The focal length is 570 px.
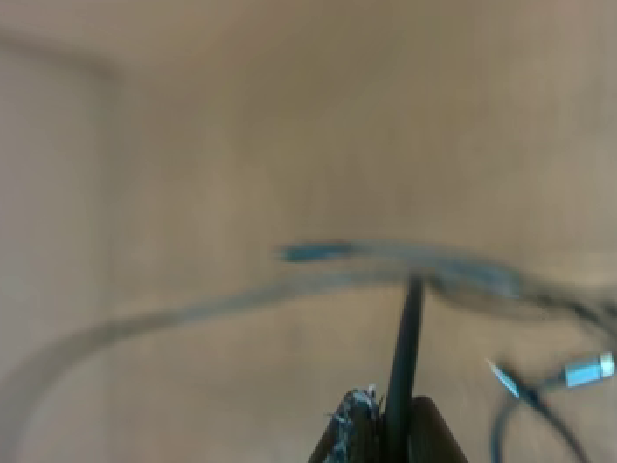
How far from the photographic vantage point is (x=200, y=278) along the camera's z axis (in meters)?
0.756

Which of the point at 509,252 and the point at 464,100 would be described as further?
the point at 464,100

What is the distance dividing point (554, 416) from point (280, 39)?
0.483 m

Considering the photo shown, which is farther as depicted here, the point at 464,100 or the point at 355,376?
the point at 355,376

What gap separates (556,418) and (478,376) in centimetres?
6.4

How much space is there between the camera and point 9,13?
2.618 feet

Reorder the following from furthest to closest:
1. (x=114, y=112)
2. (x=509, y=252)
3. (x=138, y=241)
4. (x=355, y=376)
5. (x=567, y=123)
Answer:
(x=114, y=112) > (x=138, y=241) > (x=355, y=376) > (x=509, y=252) > (x=567, y=123)

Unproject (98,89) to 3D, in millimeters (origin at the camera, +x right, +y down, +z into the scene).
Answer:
(-347, -240, 1016)

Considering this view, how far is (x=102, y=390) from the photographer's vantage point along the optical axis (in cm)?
96.1

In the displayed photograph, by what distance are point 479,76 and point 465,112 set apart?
0.029 meters

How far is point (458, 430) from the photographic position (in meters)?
0.400

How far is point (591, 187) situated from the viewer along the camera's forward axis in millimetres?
325

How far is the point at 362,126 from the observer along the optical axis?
510mm

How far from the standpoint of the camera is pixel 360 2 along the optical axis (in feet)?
1.720

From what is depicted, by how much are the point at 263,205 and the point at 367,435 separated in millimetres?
570

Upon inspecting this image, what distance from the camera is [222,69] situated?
748 millimetres

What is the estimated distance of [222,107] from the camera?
740 millimetres

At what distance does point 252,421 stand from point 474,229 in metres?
0.355

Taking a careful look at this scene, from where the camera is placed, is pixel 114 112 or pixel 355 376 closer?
pixel 355 376

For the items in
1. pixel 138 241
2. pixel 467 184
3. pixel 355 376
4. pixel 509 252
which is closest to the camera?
pixel 509 252

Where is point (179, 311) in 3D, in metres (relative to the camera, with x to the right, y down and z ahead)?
(-0.169, 0.107, 0.803)

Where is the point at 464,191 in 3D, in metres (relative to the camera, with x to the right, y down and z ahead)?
(0.116, -0.030, 0.408)

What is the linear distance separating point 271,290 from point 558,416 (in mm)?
344
